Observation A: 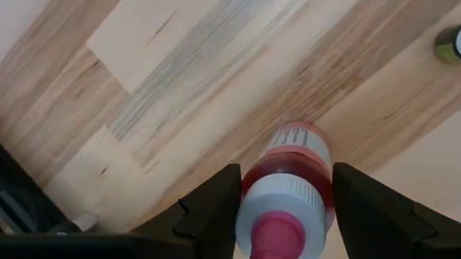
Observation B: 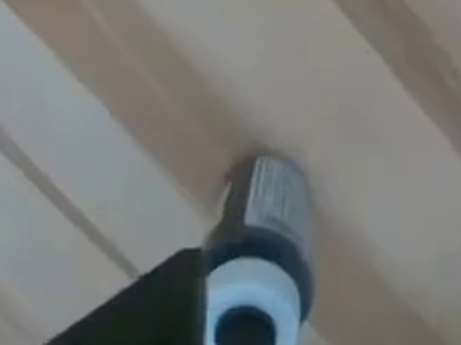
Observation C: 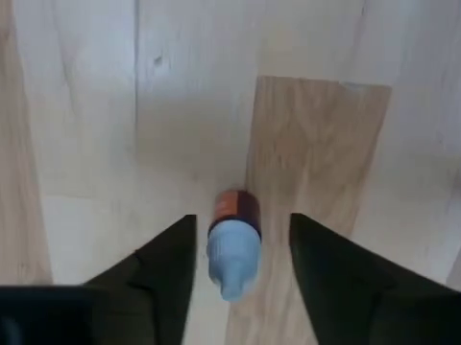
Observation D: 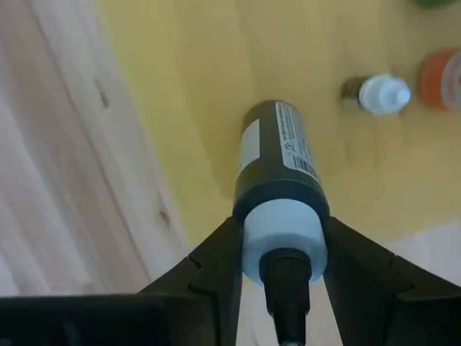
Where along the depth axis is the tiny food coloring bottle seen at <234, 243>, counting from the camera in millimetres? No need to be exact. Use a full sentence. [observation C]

The picture puts the tiny food coloring bottle seen at <234, 243> at a depth of 92 mm.

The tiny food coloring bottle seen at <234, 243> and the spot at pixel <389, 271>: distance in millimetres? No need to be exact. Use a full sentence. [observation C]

A straight line from the tiny food coloring bottle seen at <234, 243> to the spot at pixel <389, 271> would be 41 mm long.

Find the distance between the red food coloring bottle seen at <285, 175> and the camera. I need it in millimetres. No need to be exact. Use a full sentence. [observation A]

The range from the camera to the red food coloring bottle seen at <285, 175> is 98 mm.

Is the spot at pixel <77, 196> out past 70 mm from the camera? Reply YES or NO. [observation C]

YES

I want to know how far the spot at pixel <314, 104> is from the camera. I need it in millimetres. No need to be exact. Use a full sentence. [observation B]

The spot at pixel <314, 104> appears at a camera distance of 242 mm.

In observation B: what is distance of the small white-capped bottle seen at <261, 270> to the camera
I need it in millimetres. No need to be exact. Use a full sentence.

The small white-capped bottle seen at <261, 270> is at a depth of 172 mm.

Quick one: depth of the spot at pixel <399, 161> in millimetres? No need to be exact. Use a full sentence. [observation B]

The z-distance from the camera to the spot at pixel <399, 161> is 245 mm.

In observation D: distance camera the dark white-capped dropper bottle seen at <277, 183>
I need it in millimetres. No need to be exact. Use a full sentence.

The z-distance from the camera to the dark white-capped dropper bottle seen at <277, 183> is 98 mm.

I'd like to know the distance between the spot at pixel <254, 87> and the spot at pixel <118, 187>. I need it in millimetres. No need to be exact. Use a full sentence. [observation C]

The straight-line distance between the spot at pixel <254, 87> and the spot at pixel <118, 187> is 68 mm.

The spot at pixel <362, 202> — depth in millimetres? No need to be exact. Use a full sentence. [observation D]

The spot at pixel <362, 202> appears at a camera distance of 192 mm.

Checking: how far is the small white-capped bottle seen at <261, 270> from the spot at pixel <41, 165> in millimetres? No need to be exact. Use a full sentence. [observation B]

The estimated distance from the spot at pixel <41, 165> to the small white-capped bottle seen at <261, 270> is 124 mm.

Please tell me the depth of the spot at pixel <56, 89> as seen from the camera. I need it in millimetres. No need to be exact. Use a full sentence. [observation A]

The range from the camera to the spot at pixel <56, 89> is 219 mm.

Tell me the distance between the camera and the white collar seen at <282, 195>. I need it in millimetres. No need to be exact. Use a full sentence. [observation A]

From the lens, the white collar seen at <282, 195> is about 90 mm away.

